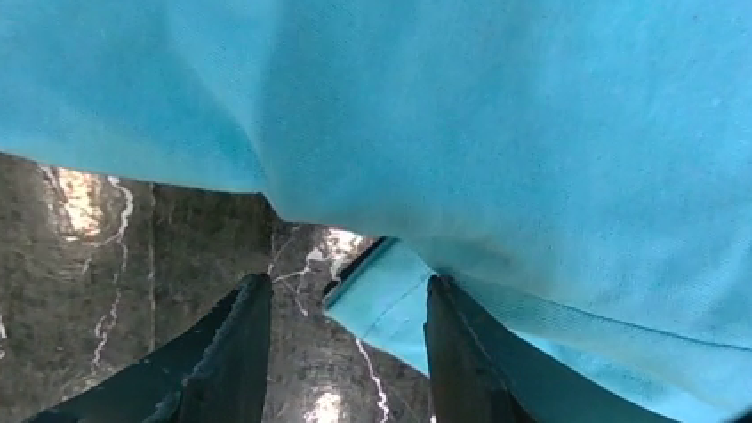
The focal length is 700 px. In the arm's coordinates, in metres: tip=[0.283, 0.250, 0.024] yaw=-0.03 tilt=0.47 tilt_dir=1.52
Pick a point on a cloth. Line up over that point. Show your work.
Cloth: pixel (566, 31)
Where the gripper would land: (345, 260)
Error right in the picture ≈ 0.041 m
Error up in the picture ≈ 0.054 m
Picture right, in the arm's axes = (cos(yaw), sin(yaw)) = (cos(-0.03), sin(-0.03)) = (1.000, -0.030)
Picture up, in the arm's axes = (-sin(yaw), cos(yaw)) = (0.030, 1.000)
Move = error right × picture right + error up × picture up = 0.041 × (1.000, -0.030) + 0.054 × (0.030, 1.000) = (0.043, 0.053) m
New position = tip + move = (0.283, 0.250) + (0.043, 0.053) = (0.326, 0.303) m
Length of the move = √(0.043² + 0.053²) = 0.068 m
Lined up already (within 0.02 m)? 0.068 ≥ 0.02, so no
